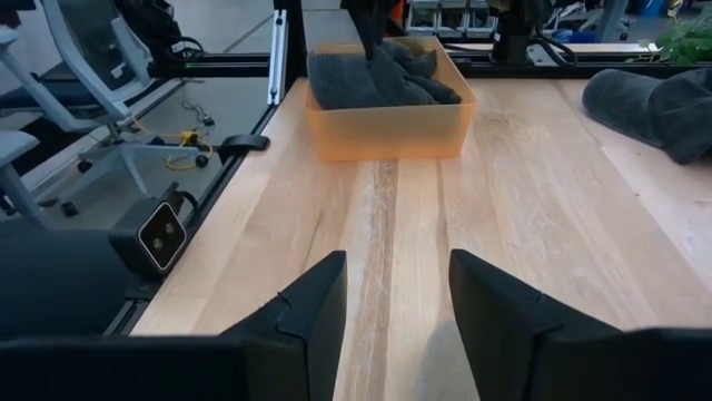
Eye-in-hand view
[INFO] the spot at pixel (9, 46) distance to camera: 123 centimetres
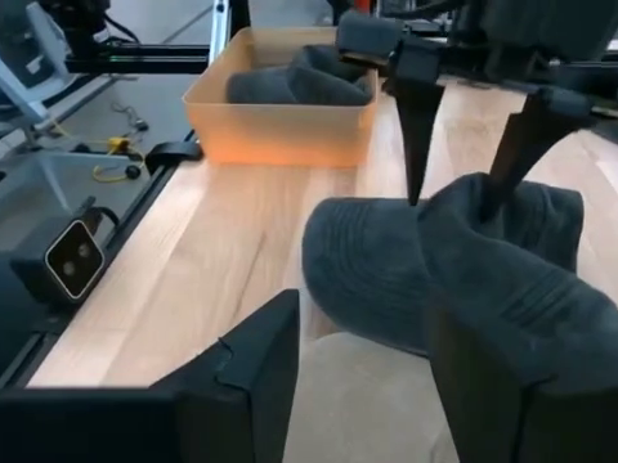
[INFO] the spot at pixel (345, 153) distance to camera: 41 centimetres
